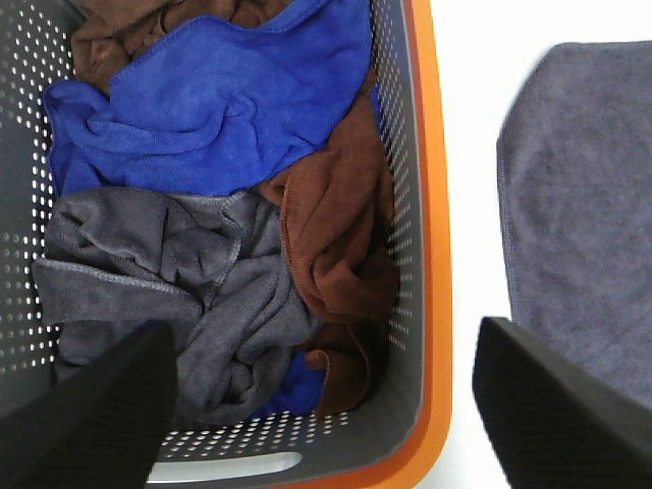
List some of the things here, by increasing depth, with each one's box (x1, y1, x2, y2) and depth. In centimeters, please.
- gray laundry basket: [0, 0, 450, 488]; 24.4 cm
- brown towel: [259, 74, 399, 416]; 34.8 cm
- blue towel: [251, 352, 326, 419]; 35.4 cm
- dark gray towel: [33, 187, 320, 427]; 37.0 cm
- blue towel: [44, 0, 372, 196]; 38.1 cm
- dark gray towel: [498, 42, 652, 408]; 43.3 cm

